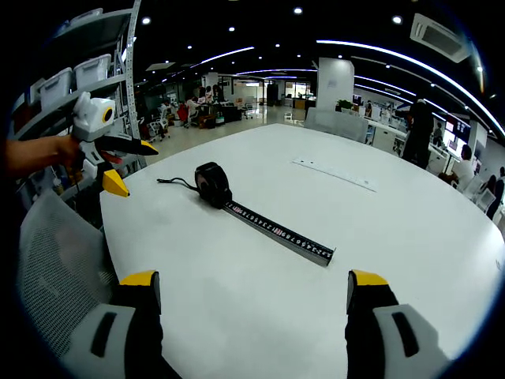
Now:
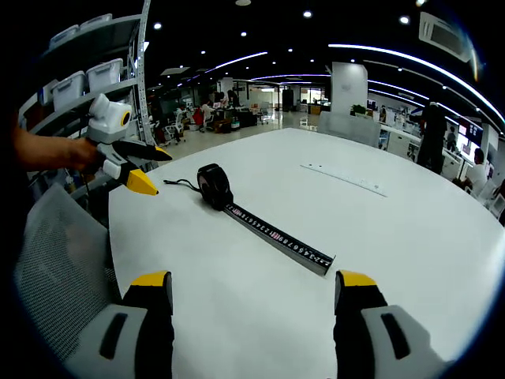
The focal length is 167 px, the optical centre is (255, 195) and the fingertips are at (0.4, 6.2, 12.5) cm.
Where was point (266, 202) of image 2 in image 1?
[264, 199]
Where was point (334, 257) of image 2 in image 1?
[334, 249]
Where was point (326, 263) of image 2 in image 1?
[328, 255]
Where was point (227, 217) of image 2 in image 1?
[227, 215]
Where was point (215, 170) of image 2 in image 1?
[214, 169]
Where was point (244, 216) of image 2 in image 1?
[245, 214]
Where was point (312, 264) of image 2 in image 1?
[314, 256]
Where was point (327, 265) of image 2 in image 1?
[329, 257]
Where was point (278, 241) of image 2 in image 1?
[282, 236]
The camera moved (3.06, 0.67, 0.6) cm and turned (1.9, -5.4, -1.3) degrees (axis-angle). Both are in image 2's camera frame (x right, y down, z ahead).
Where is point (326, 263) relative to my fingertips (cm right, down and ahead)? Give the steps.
Same point in image 1: (328, 255)
Lens distortion: noticeable, but triangulation still works here
Without the rotation = (328, 255) rotated by (-1.9, 5.4, 1.3) degrees = (347, 266)
Shift in x = 347 - 326 = 21 px
Pixels from centre = 347 - 255 = 92 px
Depth = (focal length * move right - pixels from centre * move ahead) / shift = (167 * 3.06 - 92 * 0.6) / 21 = (511.02 - 55.2) / 21 = 455.82 / 21 = 21.7 cm
Right of the camera ≈ 10.5 cm
Down from the camera ≈ 10.1 cm
From the fingertips = (right, down, depth) - fingertips = (10.5, 10.1, 21.7) - (0.4, 6.2, 12.5) = (10.1, 3.9, 9.2) cm
Between the fingers? no
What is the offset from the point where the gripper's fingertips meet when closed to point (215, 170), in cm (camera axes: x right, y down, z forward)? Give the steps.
Same point in image 1: (214, 169)
Lens distortion: small
Without the rotation = (214, 169) rotated by (-1.9, 5.4, 1.3) degrees = (231, 174)
Shift in x = 231 - 215 = 16 px
Pixels from centre = 231 - 255 = -24 px
Depth = (focal length * move right - pixels from centre * move ahead) / shift = (167 * 3.06 - (-24) * 0.6) / 16 = (511.02 - (-14.4)) / 16 = 525.42 / 16 = 32.8 cm
Right of the camera ≈ -8.2 cm
Down from the camera ≈ -5.0 cm
From the fingertips = (right, down, depth) - fingertips = (-8.2, -5.0, 32.8) - (0.4, 6.2, 12.5) = (-8.6, -11.2, 20.3) cm
Between the fingers? no
